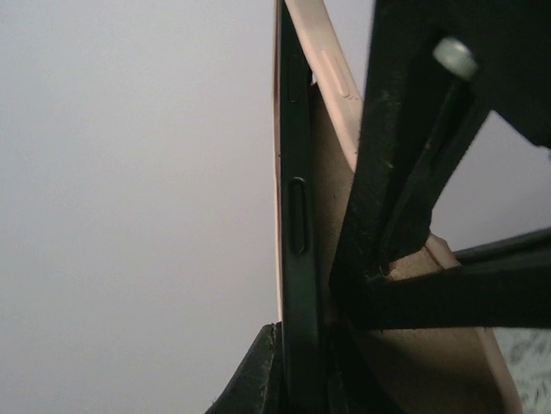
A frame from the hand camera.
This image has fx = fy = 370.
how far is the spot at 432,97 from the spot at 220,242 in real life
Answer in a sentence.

The spot at 432,97 lies at a distance from the spot at 220,242 of about 39.8 cm.

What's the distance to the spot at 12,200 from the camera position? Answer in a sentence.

The spot at 12,200 has a depth from the camera of 41.9 cm.

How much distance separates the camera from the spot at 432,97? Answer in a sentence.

Looking through the camera, the spot at 432,97 is about 5.9 cm away.

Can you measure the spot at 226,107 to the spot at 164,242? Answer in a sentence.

The real-world distance between the spot at 226,107 and the spot at 164,242 is approximately 17.0 cm.

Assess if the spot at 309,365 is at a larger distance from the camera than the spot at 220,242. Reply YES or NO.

NO

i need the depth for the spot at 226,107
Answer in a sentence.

The distance from the camera to the spot at 226,107 comes out to 40.8 cm.

